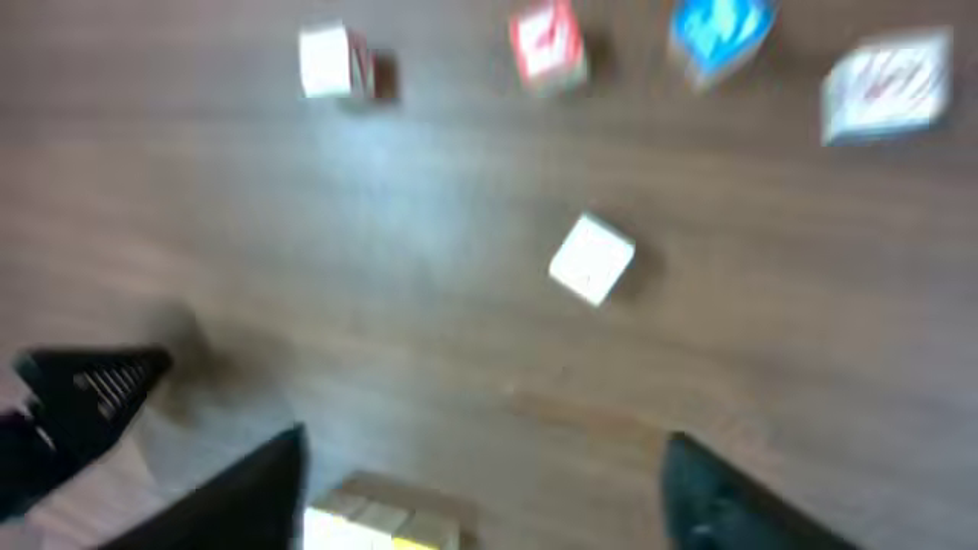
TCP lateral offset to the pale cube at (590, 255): 4.9 centimetres right
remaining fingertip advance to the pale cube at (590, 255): 14.2 centimetres
